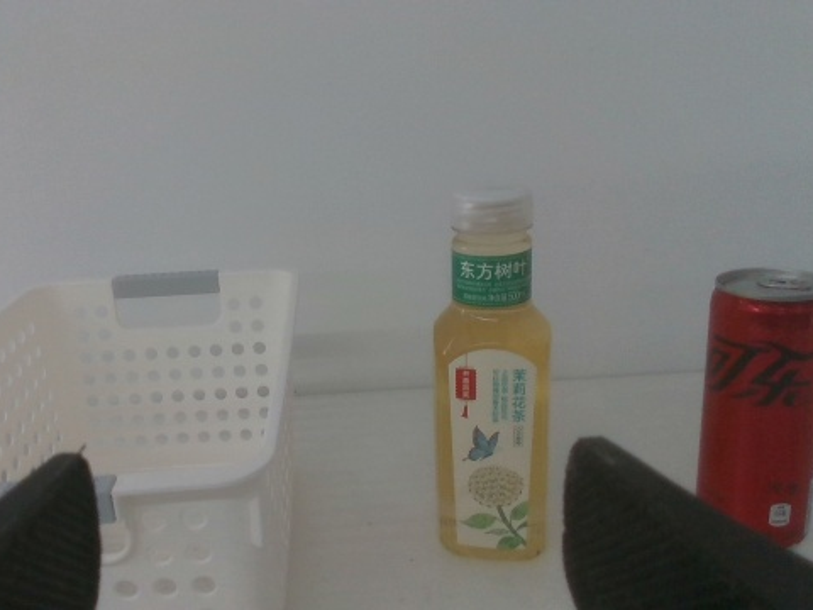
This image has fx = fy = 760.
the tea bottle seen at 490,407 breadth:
56 mm
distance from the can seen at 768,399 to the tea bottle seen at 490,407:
133 mm
